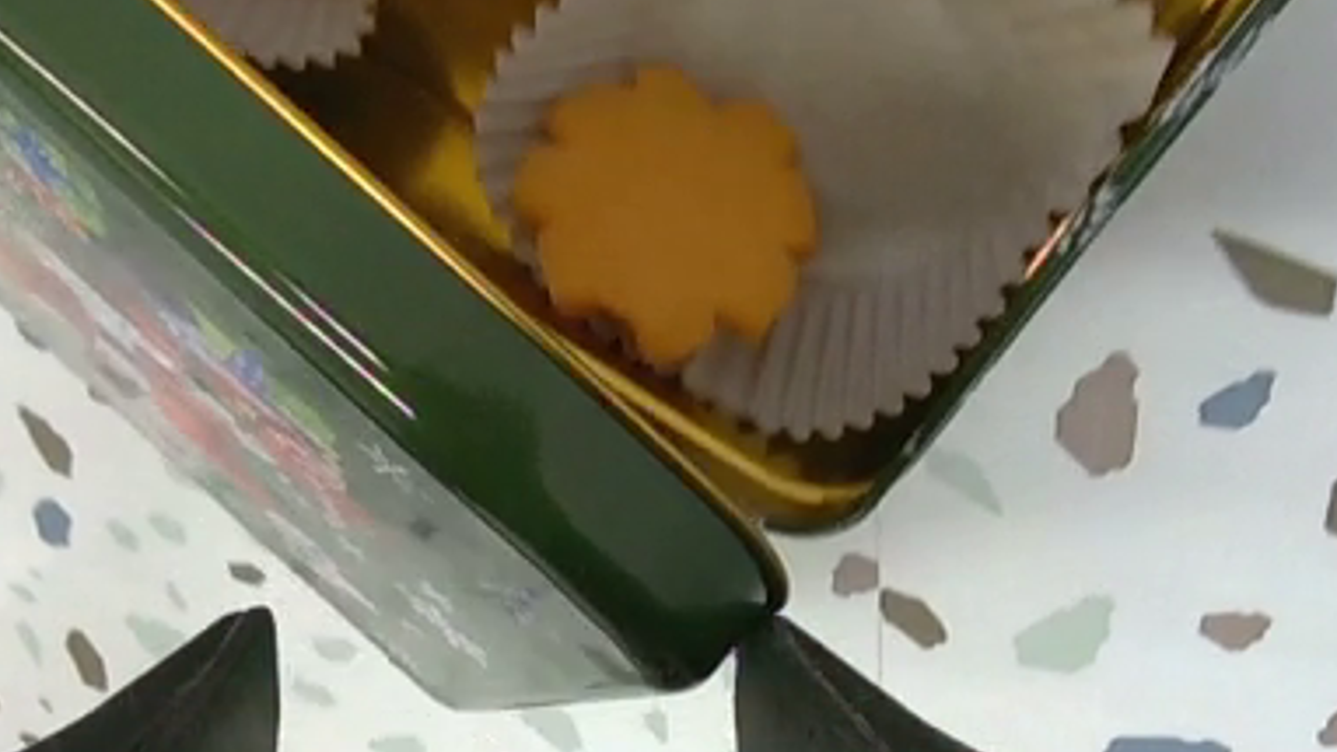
- Which piece, right or left, would the white paper cup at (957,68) land in if the picture were sliced top to bottom at a point between the white paper cup and the lid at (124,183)?
- Right.
- If the image were flipped left-to-right, on which side of the lid would the white paper cup be, left or right?
- Left.
- Stretching a string straight from the camera to each, which of the orange cookie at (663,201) or the lid needs less string?
- The lid.
